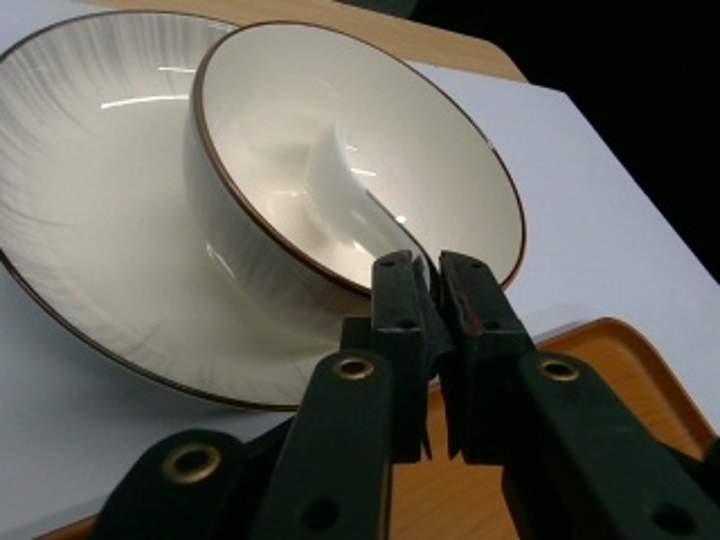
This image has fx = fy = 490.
<question>How far from the camera would you say the spot at (300,57) is?</question>
<answer>6.9 in</answer>
<question>Determine whether the bowl at (273,145) is positioned at a distance of less than 5 in from the camera. If something is missing from the image, reply "can't see it".</question>
<answer>nope</answer>
<question>Is the spoon at less than 4 in from the camera? If something is missing from the image, reply "can't see it".</question>
<answer>nope</answer>
<question>How far back from the lens is the spot at (435,73)?</question>
<answer>14.7 in</answer>
